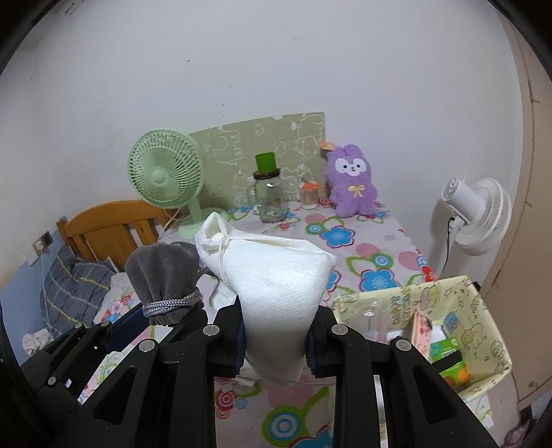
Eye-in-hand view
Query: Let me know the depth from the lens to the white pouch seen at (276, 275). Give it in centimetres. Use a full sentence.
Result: The depth of the white pouch seen at (276, 275) is 8.4 centimetres.
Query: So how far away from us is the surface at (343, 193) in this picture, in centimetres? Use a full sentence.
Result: The z-distance from the camera to the surface at (343, 193) is 53.9 centimetres.
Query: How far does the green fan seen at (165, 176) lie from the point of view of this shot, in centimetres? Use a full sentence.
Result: From the viewpoint of this photo, the green fan seen at (165, 176) is 44.1 centimetres away.
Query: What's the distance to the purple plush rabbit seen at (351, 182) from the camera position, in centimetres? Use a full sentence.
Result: In this image, the depth of the purple plush rabbit seen at (351, 182) is roughly 52.9 centimetres.
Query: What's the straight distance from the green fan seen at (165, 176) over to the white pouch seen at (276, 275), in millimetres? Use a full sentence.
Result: The distance of the green fan seen at (165, 176) from the white pouch seen at (276, 275) is about 467 millimetres.
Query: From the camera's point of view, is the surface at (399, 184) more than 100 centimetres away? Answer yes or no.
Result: No.
